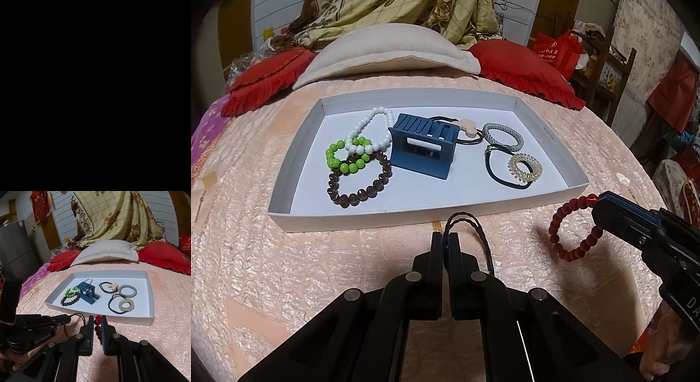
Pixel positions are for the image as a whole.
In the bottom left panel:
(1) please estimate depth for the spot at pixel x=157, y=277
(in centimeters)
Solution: Around 30.1cm.
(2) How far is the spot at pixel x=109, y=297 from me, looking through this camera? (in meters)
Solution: It's 0.274m away.
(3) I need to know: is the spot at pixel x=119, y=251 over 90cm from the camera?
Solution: No
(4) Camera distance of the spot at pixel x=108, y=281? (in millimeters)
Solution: 345mm from the camera.
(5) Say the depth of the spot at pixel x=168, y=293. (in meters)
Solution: Depth: 0.220m.
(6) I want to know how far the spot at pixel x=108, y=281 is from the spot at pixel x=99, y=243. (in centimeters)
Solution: ~34.7cm
